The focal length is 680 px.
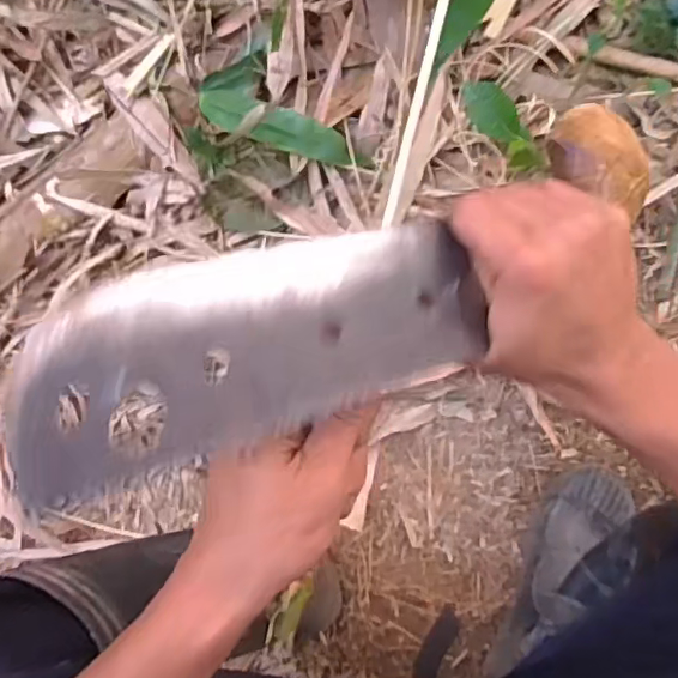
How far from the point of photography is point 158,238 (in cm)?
80.0

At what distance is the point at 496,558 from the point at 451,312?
0.498 metres

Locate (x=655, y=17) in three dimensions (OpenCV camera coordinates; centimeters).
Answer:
(32.5, -33.0, 68.2)

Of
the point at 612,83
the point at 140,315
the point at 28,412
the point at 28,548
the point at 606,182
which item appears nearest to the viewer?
the point at 28,412

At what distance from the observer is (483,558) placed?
2.431 ft

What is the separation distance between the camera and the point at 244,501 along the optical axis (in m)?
0.294

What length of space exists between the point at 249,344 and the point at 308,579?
5.44 inches

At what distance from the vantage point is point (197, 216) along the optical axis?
0.800m

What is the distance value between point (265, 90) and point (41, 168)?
1.018ft

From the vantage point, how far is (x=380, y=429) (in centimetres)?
75.7

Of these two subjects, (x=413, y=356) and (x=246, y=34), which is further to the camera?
(x=246, y=34)

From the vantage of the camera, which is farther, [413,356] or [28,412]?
[413,356]

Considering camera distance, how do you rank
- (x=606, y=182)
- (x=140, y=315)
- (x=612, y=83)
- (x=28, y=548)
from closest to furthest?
(x=140, y=315) → (x=606, y=182) → (x=612, y=83) → (x=28, y=548)

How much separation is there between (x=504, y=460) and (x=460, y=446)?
0.049m

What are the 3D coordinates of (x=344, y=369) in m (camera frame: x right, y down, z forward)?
(0.002, 0.013, 0.289)

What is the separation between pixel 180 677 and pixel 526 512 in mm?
527

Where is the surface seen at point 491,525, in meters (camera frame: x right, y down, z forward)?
(0.165, 0.200, 0.748)

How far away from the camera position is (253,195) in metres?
0.771

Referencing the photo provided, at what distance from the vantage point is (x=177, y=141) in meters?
0.774

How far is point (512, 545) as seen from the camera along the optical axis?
0.742m

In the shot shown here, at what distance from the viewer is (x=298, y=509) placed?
0.291 metres

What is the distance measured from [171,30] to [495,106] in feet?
1.292

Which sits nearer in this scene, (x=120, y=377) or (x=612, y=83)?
(x=120, y=377)
